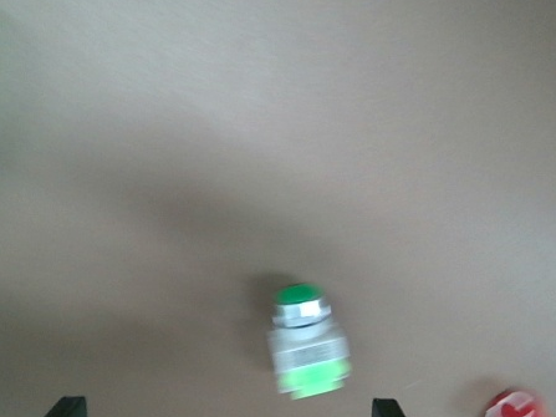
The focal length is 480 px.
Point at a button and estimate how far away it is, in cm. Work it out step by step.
Location: (305, 349)
Edge pixels: (296, 284), (318, 394)
Size in pixels = √((318 − 296)² + (394 − 284)²) = 112 px
Actual size ≈ 6.8 cm
Depth = focal length × actual size ÷ size in pixels = 480 × 6.8 ÷ 112 = 29.1 cm
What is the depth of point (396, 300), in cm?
31.2
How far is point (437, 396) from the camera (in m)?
0.334
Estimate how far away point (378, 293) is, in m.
0.309
